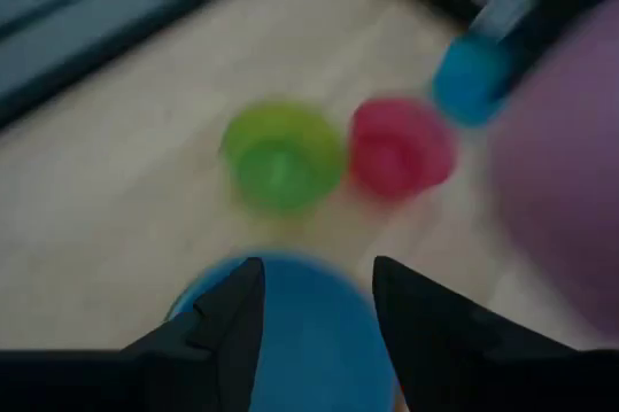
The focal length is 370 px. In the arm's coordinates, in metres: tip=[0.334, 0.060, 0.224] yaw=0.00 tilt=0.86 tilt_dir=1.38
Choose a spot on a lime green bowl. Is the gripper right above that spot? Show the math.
Lime green bowl: pixel (283, 148)
Where the gripper would land: (241, 362)
Error right in the picture: about 0.031 m
Error up in the picture: about 0.218 m
Picture right, in the arm's axes = (cos(yaw), sin(yaw)) = (cos(0.00), sin(0.00)) = (1.000, 0.000)
Picture up, in the arm's axes = (-sin(yaw), cos(yaw)) = (0.000, 1.000)
Move = error right * picture right + error up * picture up = 0.031 * (1.000, 0.000) + 0.218 * (0.000, 1.000) = (0.031, 0.218) m
New position = tip + move = (0.334, 0.060) + (0.031, 0.218) = (0.365, 0.278) m
Length of the move = sqrt(0.031^2 + 0.218^2) = 0.220 m
Lined up (within 0.02 m)? 0.220 >= 0.02, so no
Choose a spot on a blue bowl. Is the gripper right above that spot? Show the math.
Blue bowl: pixel (324, 368)
Where the gripper would land: (241, 362)
Error right in the picture: about 0.062 m
Error up in the picture: about -0.007 m
Picture right, in the arm's axes = (cos(yaw), sin(yaw)) = (cos(0.00), sin(0.00)) = (1.000, 0.000)
Picture up, in the arm's axes = (-sin(yaw), cos(yaw)) = (0.000, 1.000)
Move = error right * picture right + error up * picture up = 0.062 * (1.000, 0.000) + (-0.007) * (0.000, 1.000) = (0.062, -0.007) m
New position = tip + move = (0.334, 0.060) + (0.062, -0.007) = (0.396, 0.053) m
Length of the move = sqrt(0.062^2 + (-0.007)^2) = 0.062 m
Lined up (within 0.02 m)? 0.062 >= 0.02, so no
